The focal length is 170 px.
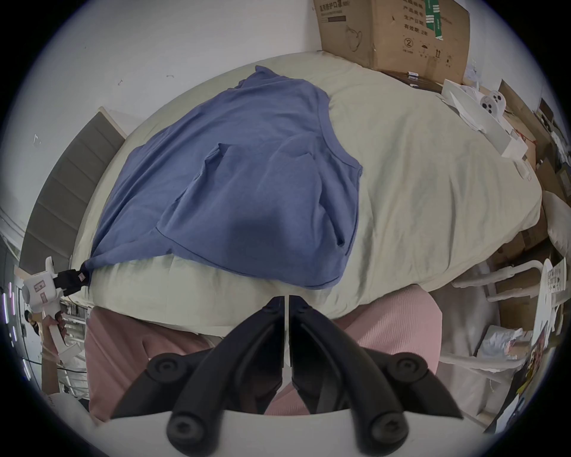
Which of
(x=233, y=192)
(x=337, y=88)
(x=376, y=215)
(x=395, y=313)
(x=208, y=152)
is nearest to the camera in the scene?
(x=395, y=313)

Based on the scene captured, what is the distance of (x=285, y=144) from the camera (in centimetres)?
21.3

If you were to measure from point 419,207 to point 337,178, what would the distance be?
0.323 feet

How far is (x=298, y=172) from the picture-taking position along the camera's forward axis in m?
0.183

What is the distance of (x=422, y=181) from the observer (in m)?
0.155

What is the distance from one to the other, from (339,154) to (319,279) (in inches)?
6.03

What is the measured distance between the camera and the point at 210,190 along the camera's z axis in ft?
0.641

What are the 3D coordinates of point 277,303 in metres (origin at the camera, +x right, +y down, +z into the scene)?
(-0.005, 0.045, 0.094)

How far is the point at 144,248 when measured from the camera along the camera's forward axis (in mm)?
190

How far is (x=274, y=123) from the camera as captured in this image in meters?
0.252

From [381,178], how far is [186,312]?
0.269 meters

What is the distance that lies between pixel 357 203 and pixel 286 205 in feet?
0.239

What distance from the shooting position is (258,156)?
214mm

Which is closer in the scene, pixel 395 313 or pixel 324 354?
pixel 324 354

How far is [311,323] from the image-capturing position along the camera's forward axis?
72 mm

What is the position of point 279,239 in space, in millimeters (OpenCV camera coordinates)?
(-6, 9, 156)

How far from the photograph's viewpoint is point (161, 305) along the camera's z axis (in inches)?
6.47

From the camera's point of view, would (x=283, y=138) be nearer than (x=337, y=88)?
Yes

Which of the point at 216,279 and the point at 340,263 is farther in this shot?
the point at 216,279

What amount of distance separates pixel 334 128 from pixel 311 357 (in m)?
0.270

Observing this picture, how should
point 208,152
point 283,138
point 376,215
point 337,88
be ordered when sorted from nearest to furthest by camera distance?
point 376,215 < point 283,138 < point 208,152 < point 337,88

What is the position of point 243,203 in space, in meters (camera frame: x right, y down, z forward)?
(-0.045, -0.027, 0.174)

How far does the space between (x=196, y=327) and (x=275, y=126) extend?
30.6 centimetres
